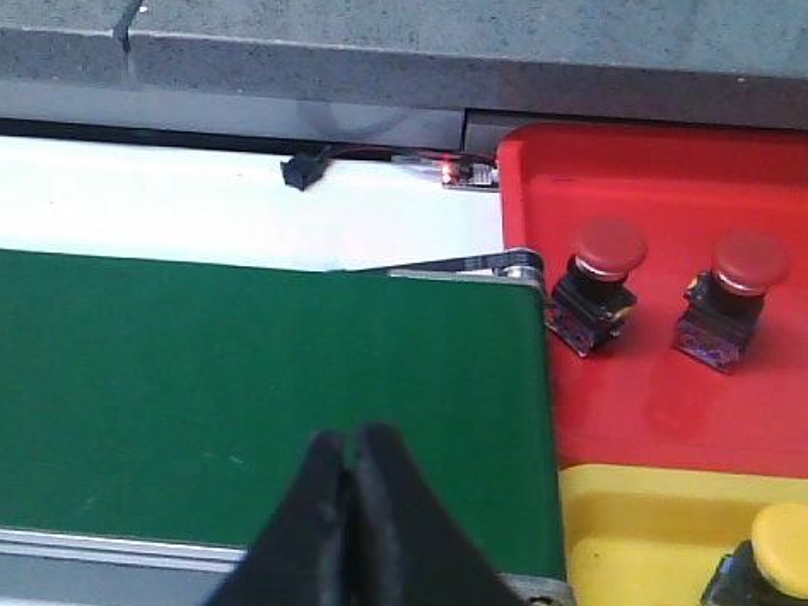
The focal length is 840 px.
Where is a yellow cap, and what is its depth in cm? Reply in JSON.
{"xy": [803, 548], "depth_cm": 31.9}
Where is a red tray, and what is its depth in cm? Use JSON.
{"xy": [807, 407], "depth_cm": 45.1}
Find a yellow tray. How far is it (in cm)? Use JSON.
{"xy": [648, 530], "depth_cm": 39.6}
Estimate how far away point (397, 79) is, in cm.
53.3
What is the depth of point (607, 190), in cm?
57.0
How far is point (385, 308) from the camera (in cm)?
41.1
